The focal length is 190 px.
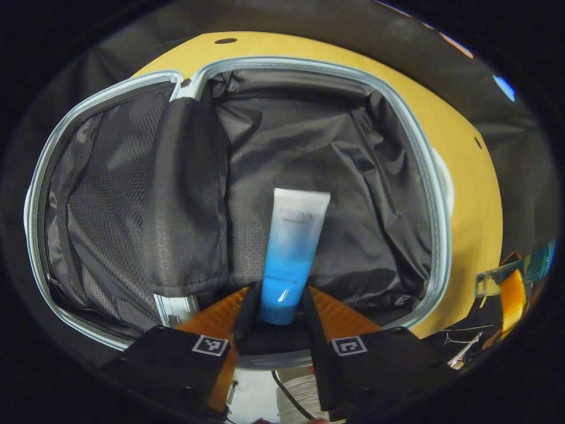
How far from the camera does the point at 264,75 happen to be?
0.149 meters

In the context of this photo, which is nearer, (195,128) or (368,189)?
(195,128)

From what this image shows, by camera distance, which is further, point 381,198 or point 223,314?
point 381,198

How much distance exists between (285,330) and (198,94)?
237 millimetres

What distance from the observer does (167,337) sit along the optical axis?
0.178 feet

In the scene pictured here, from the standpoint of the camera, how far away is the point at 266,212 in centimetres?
17.7

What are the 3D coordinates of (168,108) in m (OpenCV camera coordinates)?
(-0.092, -0.096, 0.109)

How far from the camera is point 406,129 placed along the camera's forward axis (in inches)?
6.18

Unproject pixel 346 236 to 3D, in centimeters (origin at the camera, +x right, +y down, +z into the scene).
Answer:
(6.8, 2.9, 18.8)

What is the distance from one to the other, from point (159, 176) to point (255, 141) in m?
0.116

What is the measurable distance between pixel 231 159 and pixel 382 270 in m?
0.213

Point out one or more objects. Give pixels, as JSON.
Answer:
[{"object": "yellow wooden desk", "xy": [467, 177]}]

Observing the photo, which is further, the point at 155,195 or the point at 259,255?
the point at 259,255

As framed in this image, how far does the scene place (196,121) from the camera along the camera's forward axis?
0.406 ft

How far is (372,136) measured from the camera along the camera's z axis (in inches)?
7.98

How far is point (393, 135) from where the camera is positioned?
177 mm

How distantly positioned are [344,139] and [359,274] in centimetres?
17.5

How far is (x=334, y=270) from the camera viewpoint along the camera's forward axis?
18.0cm
